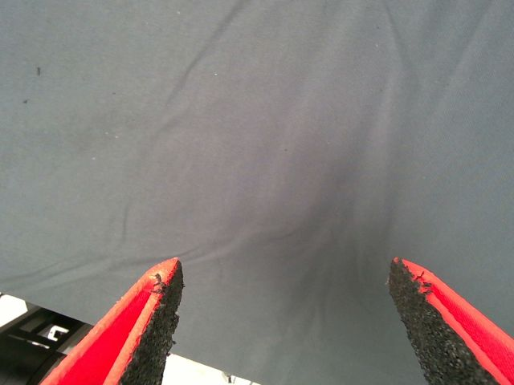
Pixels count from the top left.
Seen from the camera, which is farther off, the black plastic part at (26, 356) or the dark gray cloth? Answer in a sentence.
Between the black plastic part at (26, 356) and the dark gray cloth, the more distant from the lens is the black plastic part.

